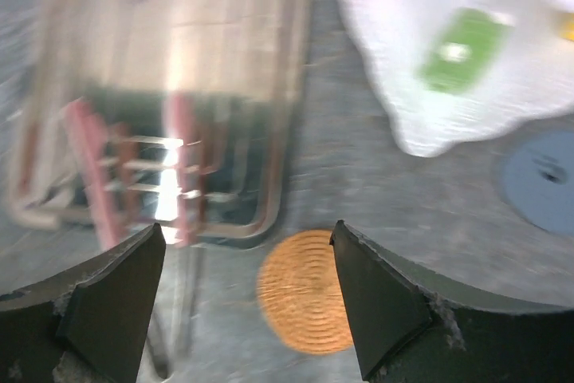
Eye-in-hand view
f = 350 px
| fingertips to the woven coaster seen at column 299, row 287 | 15.4 cm |
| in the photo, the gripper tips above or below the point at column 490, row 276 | above |
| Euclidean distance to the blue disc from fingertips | 27.9 cm |
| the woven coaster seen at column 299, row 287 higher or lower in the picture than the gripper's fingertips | lower |
